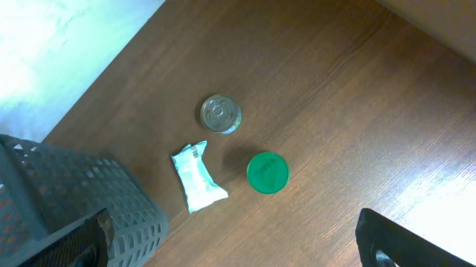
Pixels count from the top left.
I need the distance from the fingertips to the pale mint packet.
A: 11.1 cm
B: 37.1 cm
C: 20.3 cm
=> B
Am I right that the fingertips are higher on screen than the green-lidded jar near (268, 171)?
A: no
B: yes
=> A
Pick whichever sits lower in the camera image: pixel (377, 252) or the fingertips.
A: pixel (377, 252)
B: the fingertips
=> A
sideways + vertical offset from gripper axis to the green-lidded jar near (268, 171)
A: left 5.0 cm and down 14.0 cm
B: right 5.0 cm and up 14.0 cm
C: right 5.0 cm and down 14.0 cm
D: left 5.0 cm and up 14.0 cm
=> C
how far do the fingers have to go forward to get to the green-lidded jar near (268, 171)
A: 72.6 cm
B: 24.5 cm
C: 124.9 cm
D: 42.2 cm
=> B
